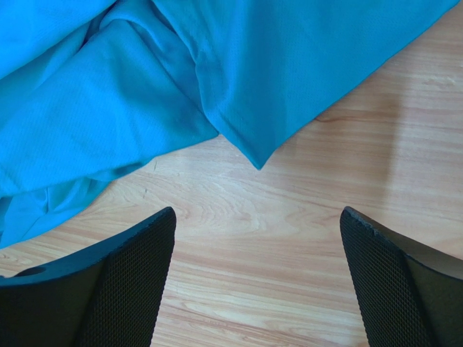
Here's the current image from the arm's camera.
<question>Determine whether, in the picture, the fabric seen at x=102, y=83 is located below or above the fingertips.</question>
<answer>above</answer>
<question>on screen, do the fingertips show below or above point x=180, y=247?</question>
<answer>above</answer>
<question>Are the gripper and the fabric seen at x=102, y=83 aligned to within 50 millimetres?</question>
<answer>no</answer>
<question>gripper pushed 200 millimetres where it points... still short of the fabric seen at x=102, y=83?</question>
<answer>no</answer>
